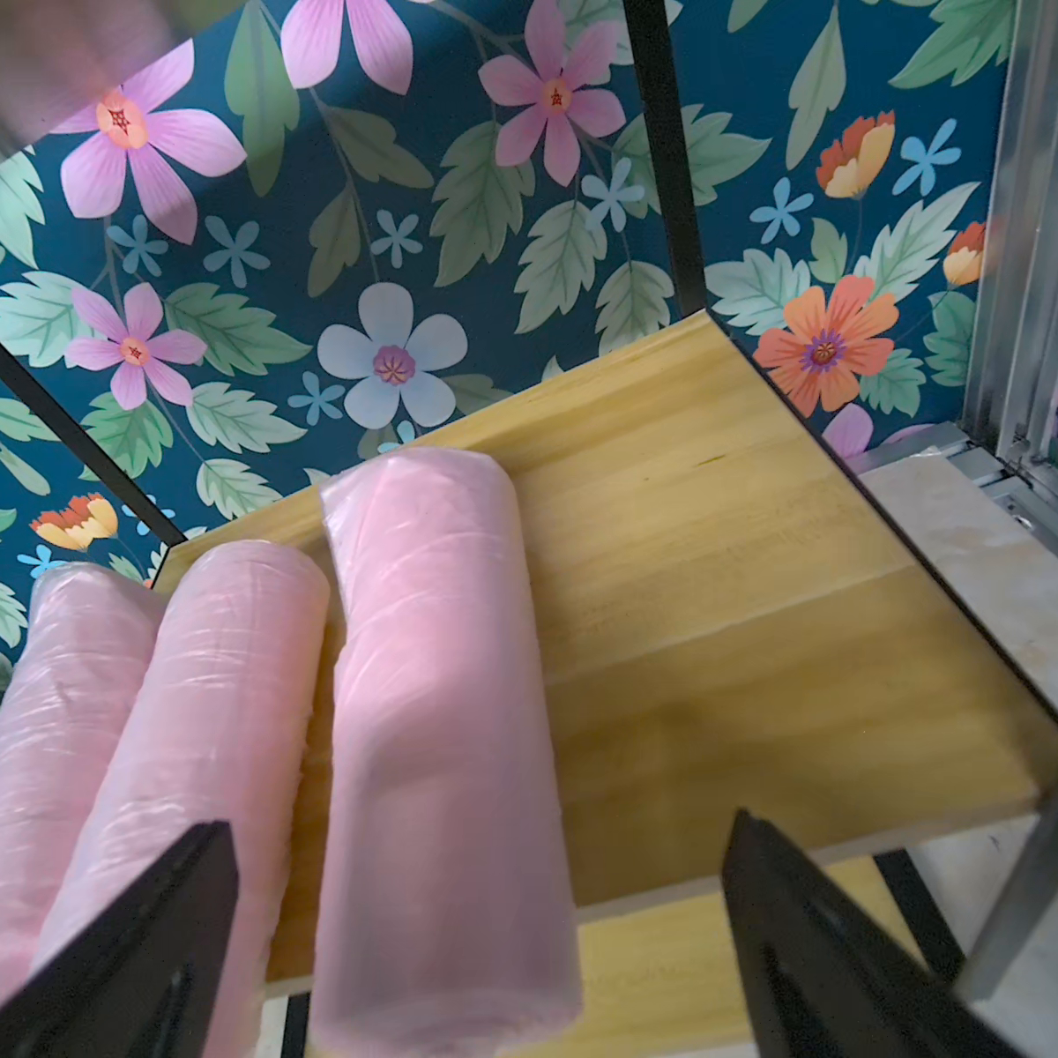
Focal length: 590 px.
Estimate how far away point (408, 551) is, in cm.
16.6
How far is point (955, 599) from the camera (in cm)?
13.9
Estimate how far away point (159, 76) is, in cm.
26.6
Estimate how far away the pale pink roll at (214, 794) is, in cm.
14.4
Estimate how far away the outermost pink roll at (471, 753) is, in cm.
13.5
